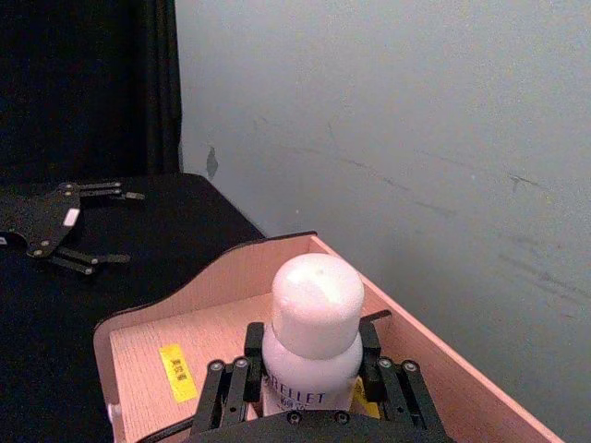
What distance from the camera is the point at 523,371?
278 millimetres

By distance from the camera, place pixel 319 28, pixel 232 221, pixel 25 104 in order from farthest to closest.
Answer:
pixel 25 104 > pixel 232 221 > pixel 319 28

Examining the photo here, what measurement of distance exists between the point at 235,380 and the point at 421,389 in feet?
0.214

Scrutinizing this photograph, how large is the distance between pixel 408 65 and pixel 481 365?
26.8 cm

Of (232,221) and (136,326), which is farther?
(232,221)

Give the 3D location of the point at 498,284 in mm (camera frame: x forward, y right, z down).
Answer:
(284, 161, 49)

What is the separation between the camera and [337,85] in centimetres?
40.6

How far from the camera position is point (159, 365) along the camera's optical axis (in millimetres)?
247

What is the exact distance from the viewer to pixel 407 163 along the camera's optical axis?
34.0cm

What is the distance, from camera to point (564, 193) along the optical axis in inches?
9.25

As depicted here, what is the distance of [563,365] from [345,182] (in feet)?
0.847

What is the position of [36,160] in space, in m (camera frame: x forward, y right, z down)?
(0.792, -0.564, -0.136)

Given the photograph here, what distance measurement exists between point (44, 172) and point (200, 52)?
1.455 ft

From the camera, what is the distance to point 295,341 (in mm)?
128

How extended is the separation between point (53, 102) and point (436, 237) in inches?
32.58

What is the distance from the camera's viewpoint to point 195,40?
753mm

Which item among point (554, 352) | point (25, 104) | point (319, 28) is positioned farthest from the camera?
point (25, 104)

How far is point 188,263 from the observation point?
514 mm

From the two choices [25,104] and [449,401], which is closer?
[449,401]

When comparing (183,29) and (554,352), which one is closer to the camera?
(554,352)

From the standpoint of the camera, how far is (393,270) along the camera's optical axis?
379 mm

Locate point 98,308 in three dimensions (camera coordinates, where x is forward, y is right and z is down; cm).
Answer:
(41.0, -22.1, 9.9)

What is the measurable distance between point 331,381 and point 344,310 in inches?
1.18
